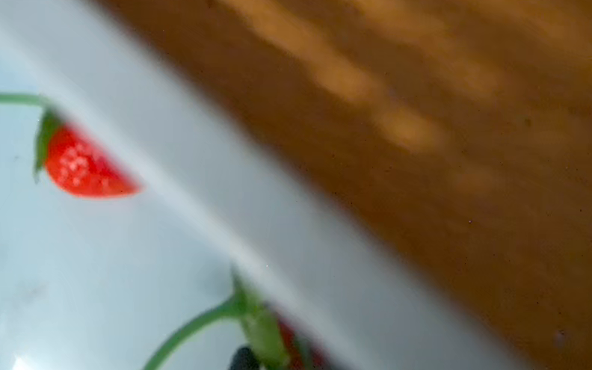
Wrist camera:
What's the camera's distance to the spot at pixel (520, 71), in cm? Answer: 10.4 centimetres.
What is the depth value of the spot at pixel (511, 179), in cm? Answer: 10.5 centimetres.
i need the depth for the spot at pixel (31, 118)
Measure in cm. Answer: 10.6 centimetres.
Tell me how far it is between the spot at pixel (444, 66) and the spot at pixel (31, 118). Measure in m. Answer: 0.089 metres.
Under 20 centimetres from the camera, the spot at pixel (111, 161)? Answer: Yes.
